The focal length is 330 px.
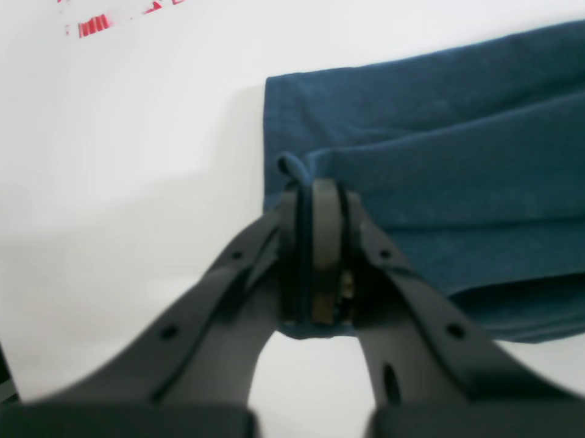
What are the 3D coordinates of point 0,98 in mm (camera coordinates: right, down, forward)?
(-207, -86, 249)

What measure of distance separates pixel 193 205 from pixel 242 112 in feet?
0.212

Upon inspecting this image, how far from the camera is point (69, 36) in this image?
0.728ft

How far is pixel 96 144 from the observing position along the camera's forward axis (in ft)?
0.746

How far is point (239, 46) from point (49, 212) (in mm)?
181

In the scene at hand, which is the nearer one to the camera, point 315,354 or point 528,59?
point 528,59

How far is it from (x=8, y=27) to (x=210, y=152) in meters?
0.175

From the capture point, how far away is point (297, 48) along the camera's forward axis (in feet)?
0.577

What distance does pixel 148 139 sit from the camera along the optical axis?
21.4 centimetres

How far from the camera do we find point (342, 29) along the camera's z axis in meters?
0.167

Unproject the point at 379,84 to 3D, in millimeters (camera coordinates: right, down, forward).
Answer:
(41, -63, 152)

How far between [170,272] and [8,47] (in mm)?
193

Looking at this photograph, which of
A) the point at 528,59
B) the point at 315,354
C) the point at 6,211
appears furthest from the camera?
the point at 6,211

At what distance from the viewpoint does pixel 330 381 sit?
197mm

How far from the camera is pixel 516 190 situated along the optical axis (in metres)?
0.126

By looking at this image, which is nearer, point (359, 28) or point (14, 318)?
point (359, 28)

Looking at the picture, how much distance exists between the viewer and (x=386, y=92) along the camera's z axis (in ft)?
0.495

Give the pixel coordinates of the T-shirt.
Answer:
(499,152)
